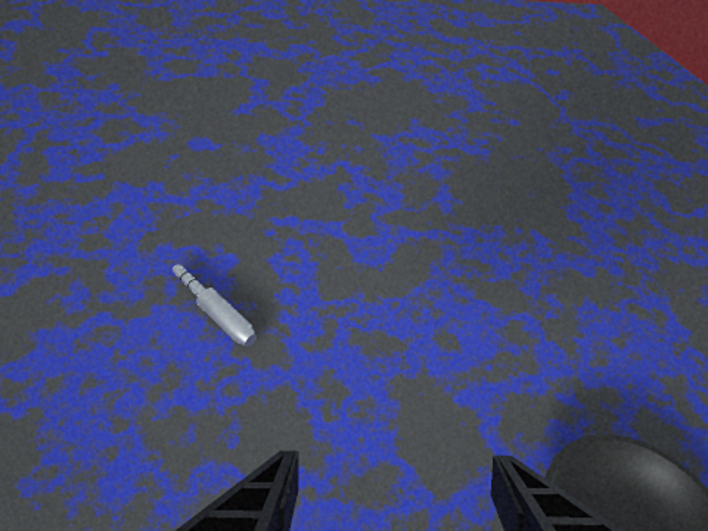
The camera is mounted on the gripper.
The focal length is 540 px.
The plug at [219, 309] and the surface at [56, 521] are 11.9 centimeters apart.
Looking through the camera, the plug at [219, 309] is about 29.9 centimeters away.
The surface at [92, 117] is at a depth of 43.7 centimeters.
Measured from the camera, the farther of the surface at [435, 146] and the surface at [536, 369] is the surface at [435, 146].
